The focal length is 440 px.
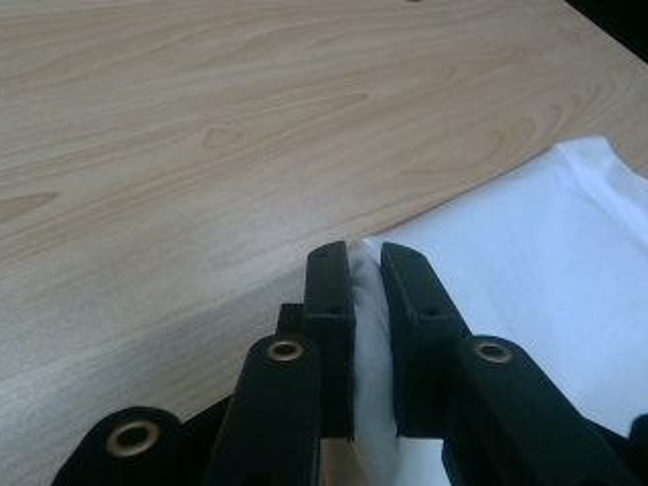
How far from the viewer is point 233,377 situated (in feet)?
0.48

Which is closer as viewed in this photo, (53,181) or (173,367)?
(173,367)

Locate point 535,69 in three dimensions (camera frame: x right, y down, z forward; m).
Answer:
(0.176, -0.144, 0.365)

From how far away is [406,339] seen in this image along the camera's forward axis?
77 mm

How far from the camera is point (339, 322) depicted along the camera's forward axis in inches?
3.04

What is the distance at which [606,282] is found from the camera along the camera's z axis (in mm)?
215

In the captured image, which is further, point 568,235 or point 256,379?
point 568,235

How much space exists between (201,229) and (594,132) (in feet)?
1.02

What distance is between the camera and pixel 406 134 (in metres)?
0.25

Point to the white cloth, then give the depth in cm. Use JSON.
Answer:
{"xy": [578, 274], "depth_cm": 21.3}

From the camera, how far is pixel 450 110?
0.934 feet

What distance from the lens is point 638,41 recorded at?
52.2cm

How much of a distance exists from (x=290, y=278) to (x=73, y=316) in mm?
76

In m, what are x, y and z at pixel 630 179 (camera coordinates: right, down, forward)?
(0.187, -0.039, 0.268)

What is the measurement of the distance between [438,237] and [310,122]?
0.09 metres

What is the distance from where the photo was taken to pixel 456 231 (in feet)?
0.66

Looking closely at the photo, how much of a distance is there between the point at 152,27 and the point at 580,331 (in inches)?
10.22

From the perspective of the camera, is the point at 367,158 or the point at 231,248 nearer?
the point at 231,248
